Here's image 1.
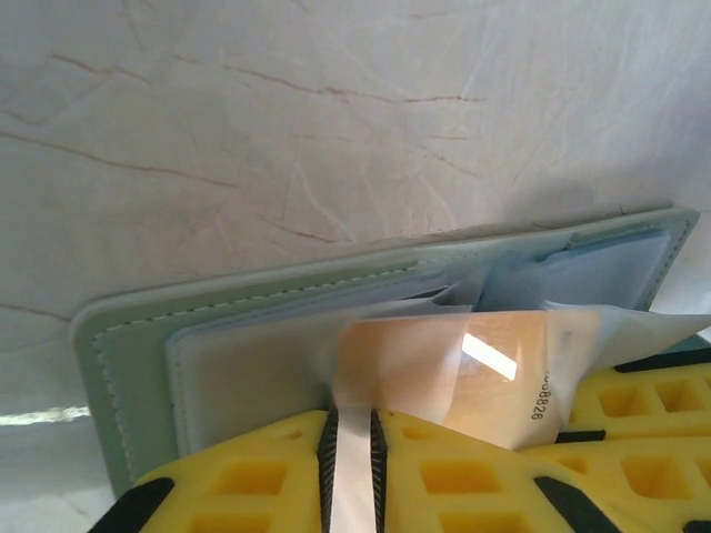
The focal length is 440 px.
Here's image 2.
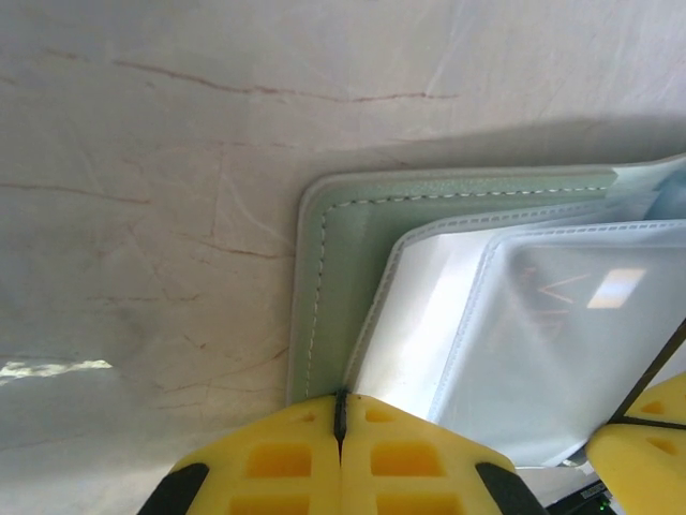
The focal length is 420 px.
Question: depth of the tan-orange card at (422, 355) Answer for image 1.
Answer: Roughly 3.5 inches.

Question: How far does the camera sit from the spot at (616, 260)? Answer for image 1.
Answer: I'd say 4.6 inches.

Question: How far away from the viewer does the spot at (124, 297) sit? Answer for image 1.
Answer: About 2.5 inches.

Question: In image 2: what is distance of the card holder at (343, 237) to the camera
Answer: Looks like 2.6 inches.

